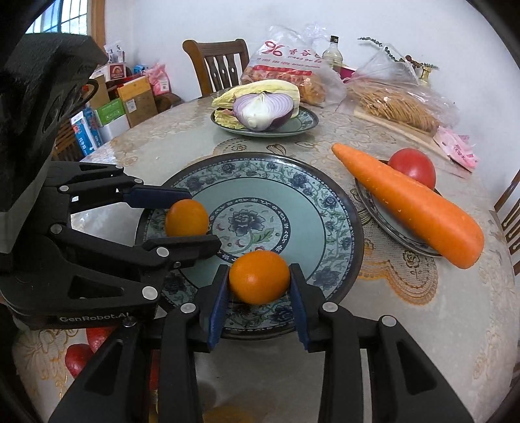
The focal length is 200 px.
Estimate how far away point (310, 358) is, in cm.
9.8
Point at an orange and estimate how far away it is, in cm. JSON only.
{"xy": [259, 275], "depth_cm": 10.0}
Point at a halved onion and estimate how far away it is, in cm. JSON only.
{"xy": [264, 110], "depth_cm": 24.1}
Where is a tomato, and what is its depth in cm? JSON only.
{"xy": [410, 162], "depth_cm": 16.2}
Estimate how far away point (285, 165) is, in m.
0.199
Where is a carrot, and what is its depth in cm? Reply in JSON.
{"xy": [399, 197], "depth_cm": 13.8}
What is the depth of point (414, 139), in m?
0.345
